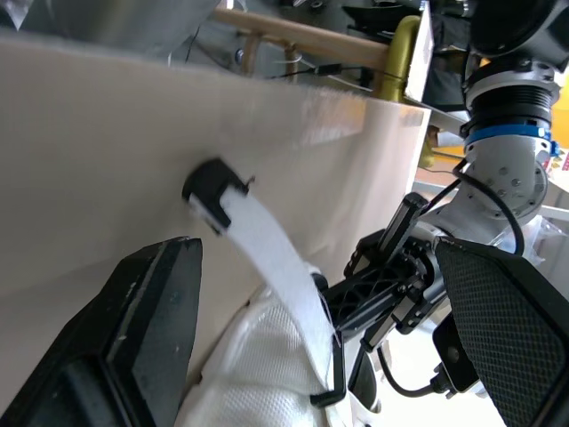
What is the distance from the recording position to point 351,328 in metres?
0.18

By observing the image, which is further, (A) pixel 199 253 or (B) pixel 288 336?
(B) pixel 288 336

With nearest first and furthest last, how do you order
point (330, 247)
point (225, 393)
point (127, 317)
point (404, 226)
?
point (127, 317) → point (225, 393) → point (404, 226) → point (330, 247)

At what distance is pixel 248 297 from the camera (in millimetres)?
180

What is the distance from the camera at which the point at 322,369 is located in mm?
136

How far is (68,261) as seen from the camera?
86 millimetres

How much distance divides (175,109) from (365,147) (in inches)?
8.76

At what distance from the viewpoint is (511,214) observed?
235mm

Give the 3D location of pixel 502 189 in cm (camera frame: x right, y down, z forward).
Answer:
(15.4, -1.8, 24.6)

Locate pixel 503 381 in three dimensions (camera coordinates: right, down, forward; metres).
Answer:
(0.045, 0.035, 0.072)

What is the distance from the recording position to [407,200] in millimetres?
190

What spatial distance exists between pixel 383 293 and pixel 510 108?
170mm

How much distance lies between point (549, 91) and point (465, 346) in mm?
244

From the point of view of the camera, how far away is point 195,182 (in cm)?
10.8

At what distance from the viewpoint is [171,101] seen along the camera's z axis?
9.6 centimetres

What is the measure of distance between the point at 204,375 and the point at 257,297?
43 mm

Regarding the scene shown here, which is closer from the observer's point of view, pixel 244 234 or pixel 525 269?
pixel 525 269
